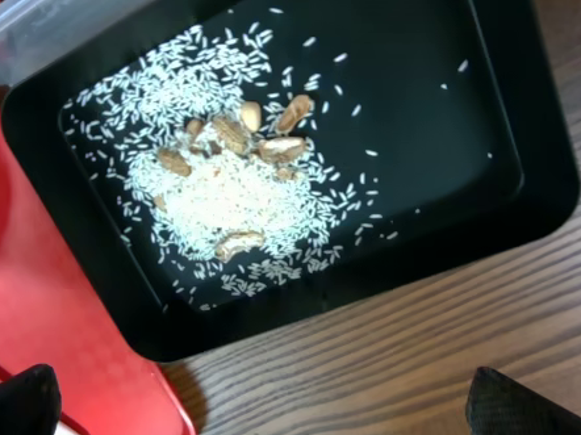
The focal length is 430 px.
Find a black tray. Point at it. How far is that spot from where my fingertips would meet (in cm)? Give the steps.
Where the fingertips would meet: pixel (261, 386), depth ~ 9.5 cm
Black tray: pixel (475, 167), depth ~ 24.6 cm
Ahead = object depth - fingertip depth = 24.6 - 9.5 = 15.1 cm
Right of the fingertips ~ 12.3 cm
Down from the fingertips ~ -7.1 cm
Distance = sqrt(ahead**2 + right**2 + down**2) = sqrt(15.1**2 + 12.3**2 + (-7.1)**2) = 20.7 cm
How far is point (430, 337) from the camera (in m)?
0.29
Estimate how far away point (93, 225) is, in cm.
28.0
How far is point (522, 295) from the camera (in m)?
0.27
